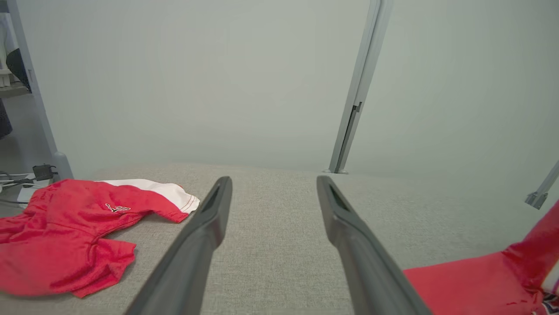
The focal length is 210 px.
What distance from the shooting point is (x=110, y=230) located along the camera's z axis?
0.255 m

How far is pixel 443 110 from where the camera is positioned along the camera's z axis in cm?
75.4

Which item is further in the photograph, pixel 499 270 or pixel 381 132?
pixel 381 132

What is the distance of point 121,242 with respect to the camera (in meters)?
0.240

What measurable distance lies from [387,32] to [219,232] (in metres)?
0.786

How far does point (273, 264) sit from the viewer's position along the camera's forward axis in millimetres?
252

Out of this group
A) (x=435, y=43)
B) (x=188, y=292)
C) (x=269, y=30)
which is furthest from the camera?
(x=435, y=43)

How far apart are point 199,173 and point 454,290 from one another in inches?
17.03

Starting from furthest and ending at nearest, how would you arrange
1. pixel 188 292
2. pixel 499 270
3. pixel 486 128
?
pixel 486 128
pixel 499 270
pixel 188 292

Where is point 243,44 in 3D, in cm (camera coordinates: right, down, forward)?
(-10.5, -35.0, 61.0)

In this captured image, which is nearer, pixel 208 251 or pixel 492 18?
pixel 208 251

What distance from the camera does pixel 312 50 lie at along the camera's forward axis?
63.4cm

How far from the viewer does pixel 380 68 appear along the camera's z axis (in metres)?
0.683

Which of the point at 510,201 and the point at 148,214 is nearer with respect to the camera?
the point at 148,214

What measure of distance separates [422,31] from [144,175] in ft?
2.799

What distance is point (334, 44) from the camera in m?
0.633

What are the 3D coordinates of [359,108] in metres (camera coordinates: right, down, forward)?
(0.272, -0.200, 0.736)

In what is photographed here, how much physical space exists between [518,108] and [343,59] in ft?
2.363

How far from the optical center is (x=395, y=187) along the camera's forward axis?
18.98 inches

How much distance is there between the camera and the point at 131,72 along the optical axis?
2.004 feet

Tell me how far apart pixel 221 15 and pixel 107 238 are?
59.3cm

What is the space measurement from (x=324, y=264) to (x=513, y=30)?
978 millimetres

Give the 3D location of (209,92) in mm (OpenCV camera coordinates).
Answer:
(-217, -227, 660)
